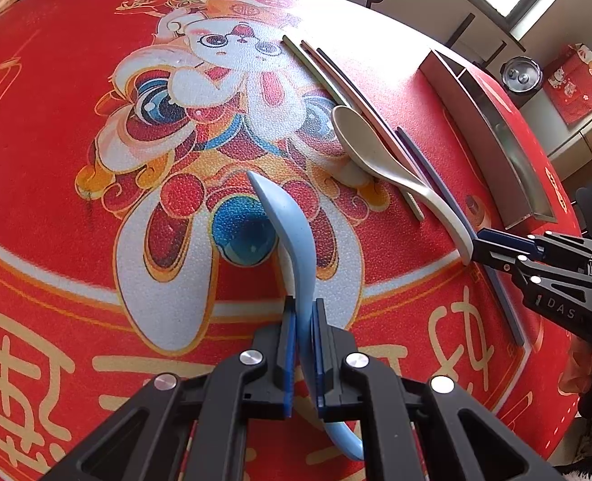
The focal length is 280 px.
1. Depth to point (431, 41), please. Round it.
46 cm
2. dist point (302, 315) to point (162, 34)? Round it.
27 cm
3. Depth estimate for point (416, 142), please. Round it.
23 cm
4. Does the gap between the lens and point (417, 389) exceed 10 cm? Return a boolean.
False
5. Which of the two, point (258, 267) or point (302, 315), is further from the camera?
Point (258, 267)
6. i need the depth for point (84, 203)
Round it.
12 cm
